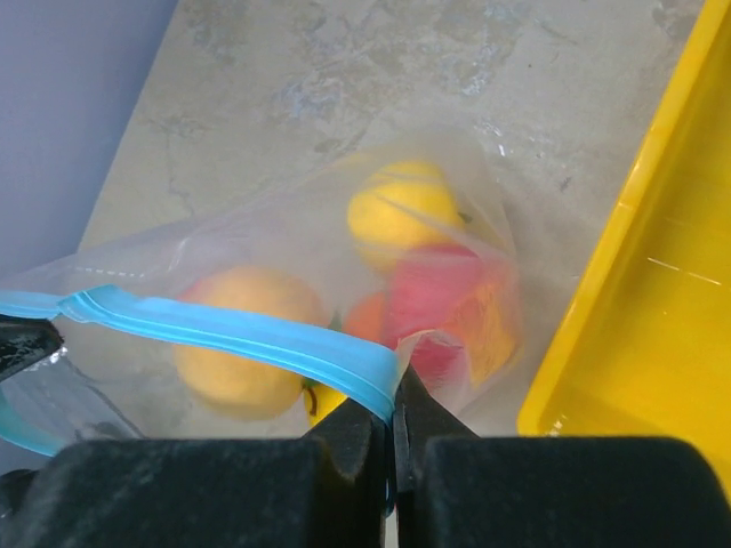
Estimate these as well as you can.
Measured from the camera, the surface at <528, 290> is 33.6 cm away.
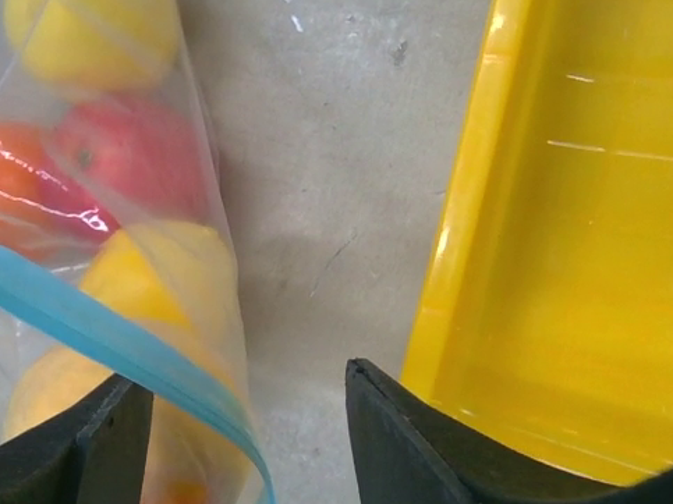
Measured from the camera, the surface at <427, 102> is 26.9 cm away.
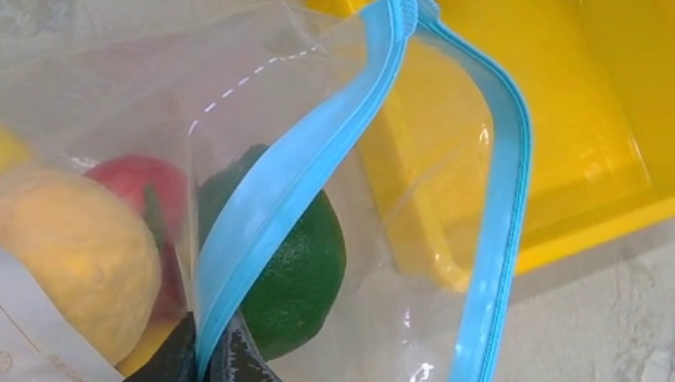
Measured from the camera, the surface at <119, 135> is 32.6 cm away.
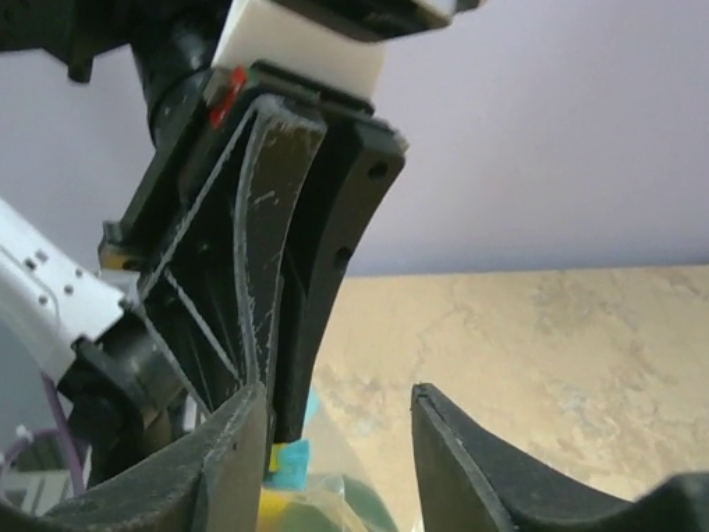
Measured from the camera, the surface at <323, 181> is 20.0 cm away.
